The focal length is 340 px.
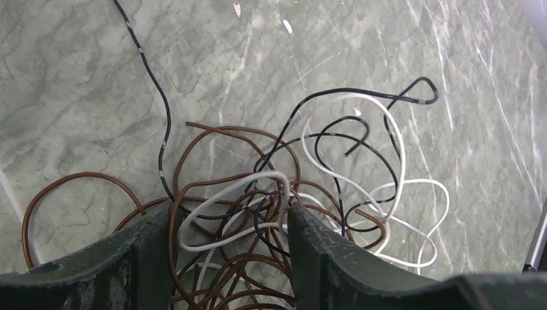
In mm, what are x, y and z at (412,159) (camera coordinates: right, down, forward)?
(94, 3, 241)

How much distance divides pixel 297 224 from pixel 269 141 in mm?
66

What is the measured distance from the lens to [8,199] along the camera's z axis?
0.384 feet

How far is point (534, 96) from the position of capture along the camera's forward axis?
1.156ft

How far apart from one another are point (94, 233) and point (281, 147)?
99mm

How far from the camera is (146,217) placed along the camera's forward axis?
11.3 centimetres

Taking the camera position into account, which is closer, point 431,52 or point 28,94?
point 28,94

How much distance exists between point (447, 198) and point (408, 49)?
4.33 inches

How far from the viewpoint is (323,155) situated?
0.200 m

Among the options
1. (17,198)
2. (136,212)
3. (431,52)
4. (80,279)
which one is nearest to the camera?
(80,279)

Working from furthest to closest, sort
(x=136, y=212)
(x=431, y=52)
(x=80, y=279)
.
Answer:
(x=431, y=52), (x=136, y=212), (x=80, y=279)

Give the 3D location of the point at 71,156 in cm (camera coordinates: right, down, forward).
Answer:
(-8.0, 0.1, 13.0)

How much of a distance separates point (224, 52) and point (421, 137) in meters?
0.154

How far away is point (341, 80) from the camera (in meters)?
0.215

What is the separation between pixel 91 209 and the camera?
13.1 cm

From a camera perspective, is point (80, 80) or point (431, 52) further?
point (431, 52)

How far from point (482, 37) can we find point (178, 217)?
0.308m

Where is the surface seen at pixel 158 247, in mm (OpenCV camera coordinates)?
(-38, 30, 108)

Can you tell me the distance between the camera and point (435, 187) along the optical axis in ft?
0.821

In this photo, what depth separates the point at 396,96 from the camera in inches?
9.49

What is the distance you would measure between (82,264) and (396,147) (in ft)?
0.670

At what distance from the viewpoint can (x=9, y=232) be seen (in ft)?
0.379
